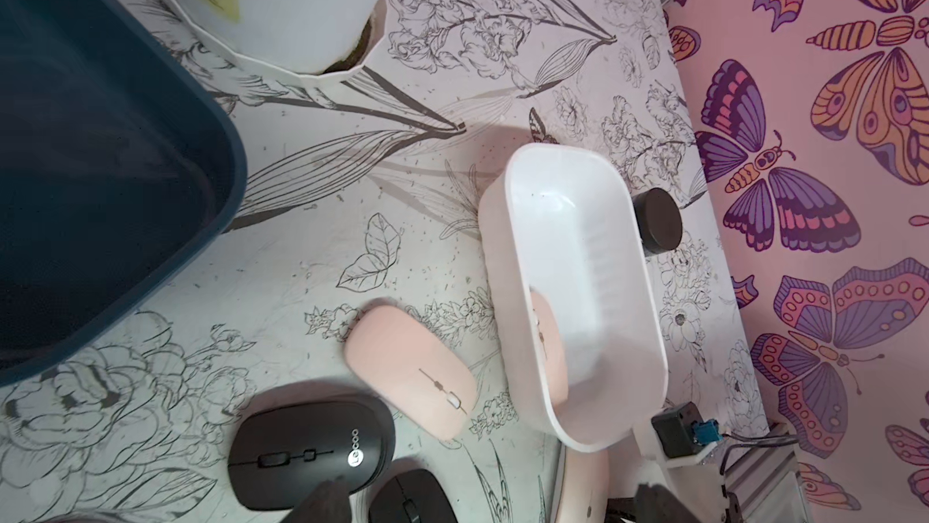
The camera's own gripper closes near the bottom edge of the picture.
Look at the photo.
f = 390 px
forward reach from the gripper tips to the white plastic tub seen at (x=556, y=221): 34.5 cm.
the white plastic tub seen at (x=556, y=221) left/right from fingers: Right: 6.7 cm.
